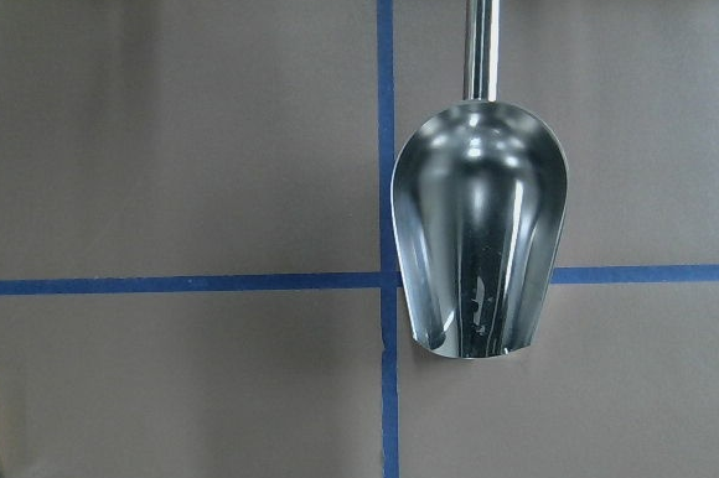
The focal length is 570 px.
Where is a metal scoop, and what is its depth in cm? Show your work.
Position in the image: (479, 227)
Endpoints: (393, 175), (567, 175)
Span in pixels = 567 − 393 = 174 px
Physical span ≈ 9.4 cm
Depth = focal length × physical span ÷ span in pixels = 570 × 9.4 ÷ 174 = 30.8 cm
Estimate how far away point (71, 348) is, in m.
0.372
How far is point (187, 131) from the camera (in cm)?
37.3
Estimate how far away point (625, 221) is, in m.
0.351
